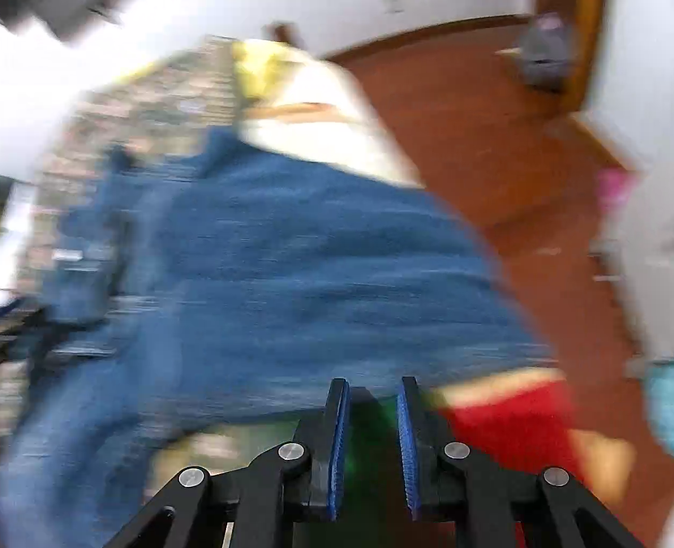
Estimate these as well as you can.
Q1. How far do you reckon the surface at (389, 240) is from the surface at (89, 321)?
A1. 22.1 cm

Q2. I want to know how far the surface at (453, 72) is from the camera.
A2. 118.9 cm

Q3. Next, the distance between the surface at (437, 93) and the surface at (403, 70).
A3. 26.4 cm

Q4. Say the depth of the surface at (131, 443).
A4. 14.4 cm

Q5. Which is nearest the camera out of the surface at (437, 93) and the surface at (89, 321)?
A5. the surface at (89, 321)

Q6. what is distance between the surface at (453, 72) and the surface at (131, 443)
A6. 155.9 cm

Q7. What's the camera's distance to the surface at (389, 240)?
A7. 18.5 cm

